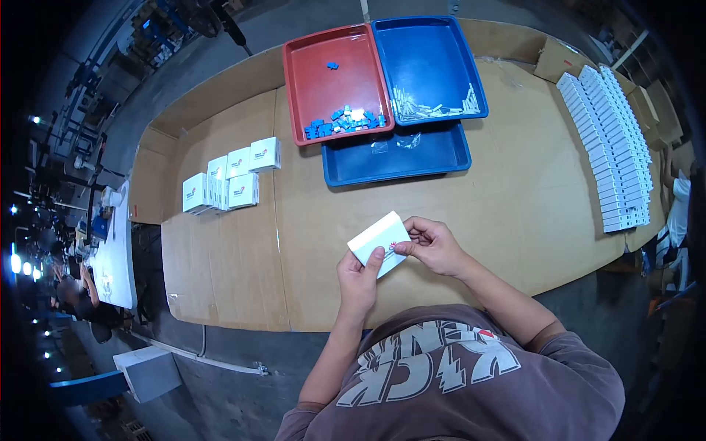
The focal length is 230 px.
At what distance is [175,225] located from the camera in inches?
25.07

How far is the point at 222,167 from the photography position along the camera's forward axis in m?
0.579

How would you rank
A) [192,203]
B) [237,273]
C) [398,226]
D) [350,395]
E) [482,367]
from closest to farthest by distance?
[482,367], [350,395], [398,226], [192,203], [237,273]

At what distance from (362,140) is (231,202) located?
1.292 ft

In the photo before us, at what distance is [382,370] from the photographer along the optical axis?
27.4 centimetres

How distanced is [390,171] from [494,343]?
41.9 centimetres

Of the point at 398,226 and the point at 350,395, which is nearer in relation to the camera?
the point at 350,395

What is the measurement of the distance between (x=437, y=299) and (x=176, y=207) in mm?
917

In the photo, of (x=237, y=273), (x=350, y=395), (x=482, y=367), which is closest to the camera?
(x=482, y=367)

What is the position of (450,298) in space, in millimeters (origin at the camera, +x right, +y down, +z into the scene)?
(218, 170, 490)

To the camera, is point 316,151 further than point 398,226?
Yes

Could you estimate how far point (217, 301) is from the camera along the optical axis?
583mm

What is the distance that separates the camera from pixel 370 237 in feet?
1.094

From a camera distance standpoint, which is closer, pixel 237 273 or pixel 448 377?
pixel 448 377

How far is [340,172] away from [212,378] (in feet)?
6.833

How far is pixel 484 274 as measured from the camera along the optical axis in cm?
35.0

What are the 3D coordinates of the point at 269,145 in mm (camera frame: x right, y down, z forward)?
(-245, -222, 557)

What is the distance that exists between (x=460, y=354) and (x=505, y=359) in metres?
0.065

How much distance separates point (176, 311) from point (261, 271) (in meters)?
0.469

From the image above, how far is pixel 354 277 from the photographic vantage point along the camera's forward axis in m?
0.353

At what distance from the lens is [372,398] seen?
0.222 m

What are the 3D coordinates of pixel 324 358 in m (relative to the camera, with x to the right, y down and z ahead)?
(-0.063, 0.243, 0.363)

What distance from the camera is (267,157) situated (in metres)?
0.553
